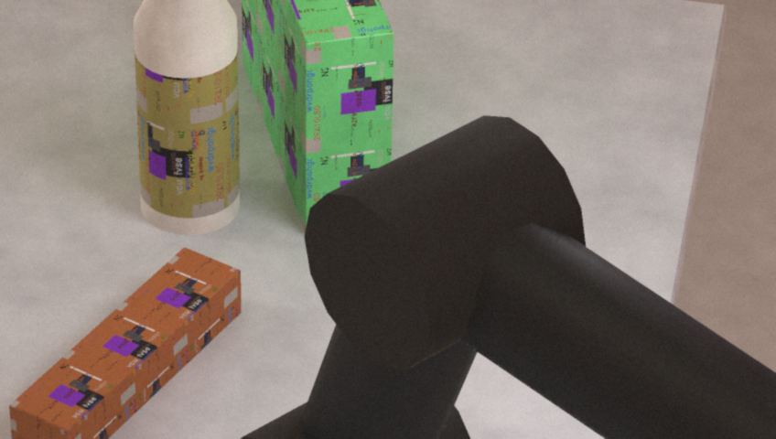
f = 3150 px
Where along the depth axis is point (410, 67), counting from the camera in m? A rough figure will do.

2.4

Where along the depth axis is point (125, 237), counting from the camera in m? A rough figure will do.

2.2

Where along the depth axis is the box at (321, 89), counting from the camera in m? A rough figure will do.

2.1

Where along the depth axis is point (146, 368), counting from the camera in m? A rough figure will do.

2.0

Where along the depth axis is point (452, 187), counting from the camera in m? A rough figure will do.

1.6

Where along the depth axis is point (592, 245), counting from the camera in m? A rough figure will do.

2.2

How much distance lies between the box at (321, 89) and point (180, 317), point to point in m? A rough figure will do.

0.2

